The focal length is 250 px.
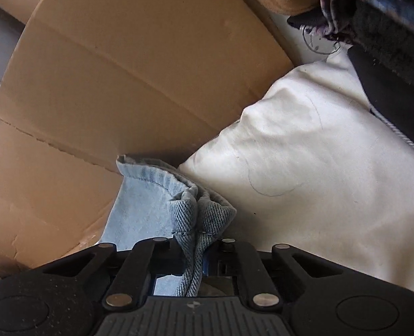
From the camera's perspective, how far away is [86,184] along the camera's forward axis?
0.283 meters

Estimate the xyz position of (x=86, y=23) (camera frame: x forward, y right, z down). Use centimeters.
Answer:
(14.5, -8.5, -10.5)

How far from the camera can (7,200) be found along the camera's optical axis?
31.0cm

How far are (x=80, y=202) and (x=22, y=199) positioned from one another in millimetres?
108

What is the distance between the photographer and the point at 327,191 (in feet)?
0.467

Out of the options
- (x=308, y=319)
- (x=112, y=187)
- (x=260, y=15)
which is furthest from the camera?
(x=112, y=187)

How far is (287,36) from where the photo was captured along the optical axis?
17.6cm

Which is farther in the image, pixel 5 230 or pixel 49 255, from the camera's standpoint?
pixel 49 255

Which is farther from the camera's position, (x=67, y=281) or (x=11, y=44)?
(x=11, y=44)

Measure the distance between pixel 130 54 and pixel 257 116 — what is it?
0.372 feet

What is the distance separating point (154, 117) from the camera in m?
0.222

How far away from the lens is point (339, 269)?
71 millimetres

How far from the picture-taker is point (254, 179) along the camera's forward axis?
18.8 centimetres

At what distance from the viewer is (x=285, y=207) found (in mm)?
160

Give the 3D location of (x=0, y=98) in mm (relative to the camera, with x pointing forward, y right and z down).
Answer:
(161, -181, -64)

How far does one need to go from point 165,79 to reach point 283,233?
0.147 meters

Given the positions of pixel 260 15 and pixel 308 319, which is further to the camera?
pixel 260 15

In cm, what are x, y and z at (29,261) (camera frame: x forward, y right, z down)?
(45.9, -41.9, 22.0)

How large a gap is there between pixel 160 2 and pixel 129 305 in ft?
0.572

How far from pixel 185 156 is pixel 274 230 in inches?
5.33

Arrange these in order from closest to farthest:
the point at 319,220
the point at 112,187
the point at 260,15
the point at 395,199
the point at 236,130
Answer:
the point at 395,199 < the point at 319,220 < the point at 260,15 < the point at 236,130 < the point at 112,187

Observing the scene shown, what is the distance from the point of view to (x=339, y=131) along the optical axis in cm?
14.8

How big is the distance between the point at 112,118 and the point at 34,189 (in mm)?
184
